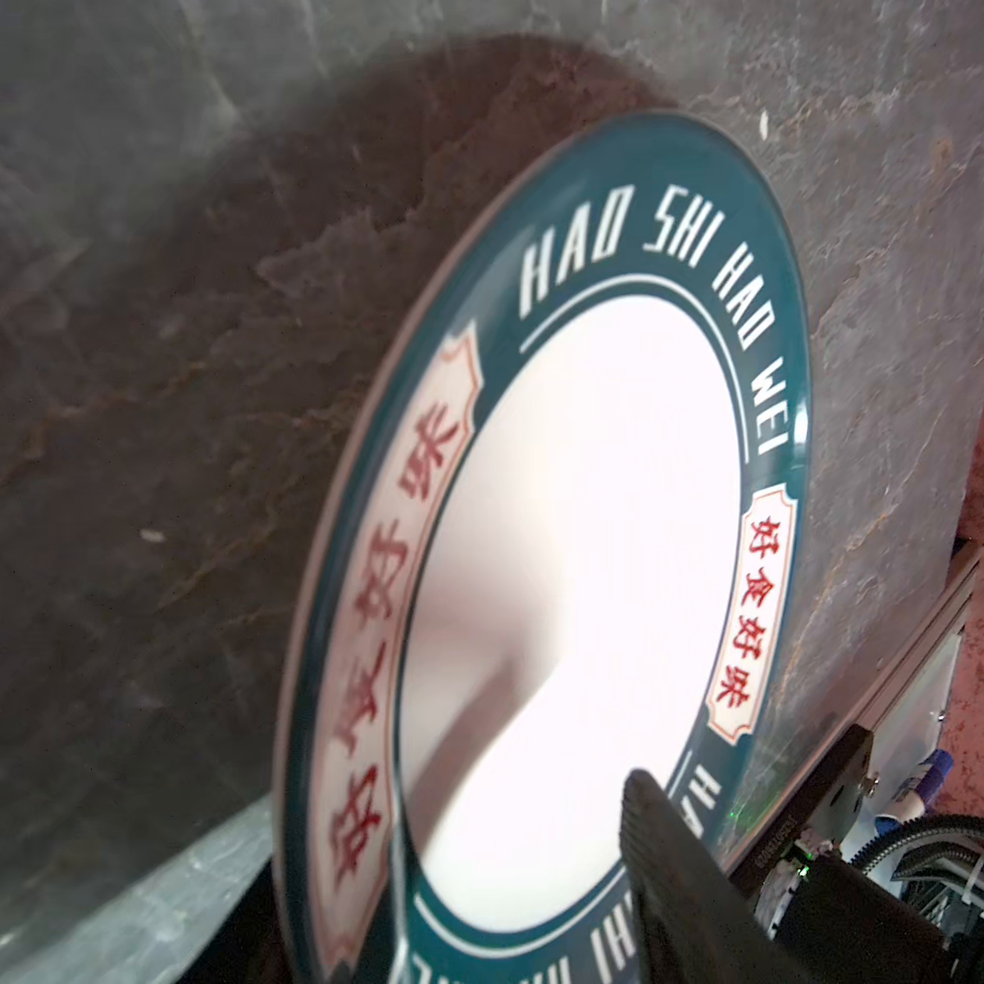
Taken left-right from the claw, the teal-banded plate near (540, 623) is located 1.3 cm to the right.
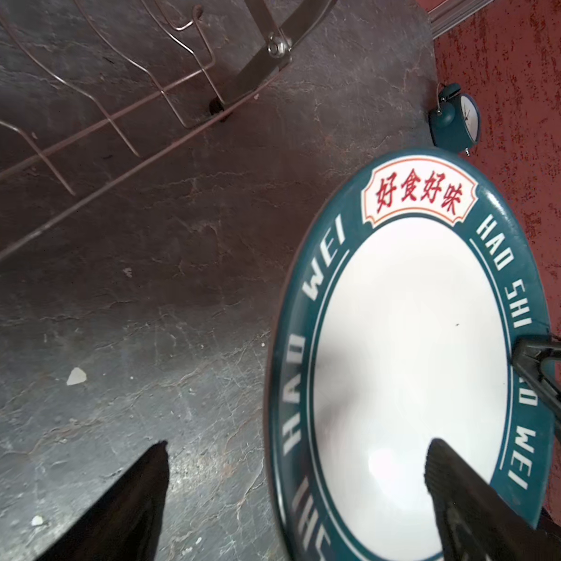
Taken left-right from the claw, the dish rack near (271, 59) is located 1.3 cm to the left.
